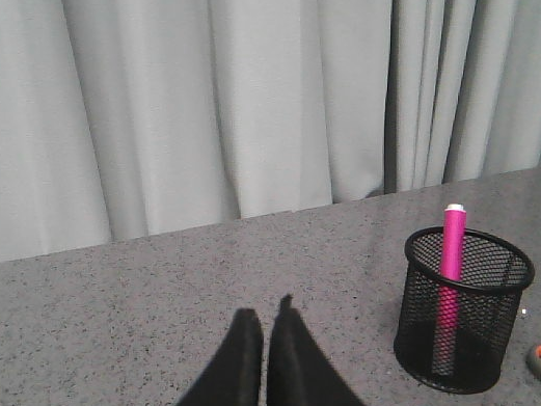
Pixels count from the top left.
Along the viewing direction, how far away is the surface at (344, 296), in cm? 49.3 cm
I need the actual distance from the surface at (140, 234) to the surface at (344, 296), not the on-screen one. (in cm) 25.6 cm
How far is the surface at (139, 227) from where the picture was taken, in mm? 602 mm
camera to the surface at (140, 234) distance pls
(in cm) 60.5 cm
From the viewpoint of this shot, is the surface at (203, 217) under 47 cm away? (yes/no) no
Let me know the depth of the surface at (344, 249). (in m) 0.573 m
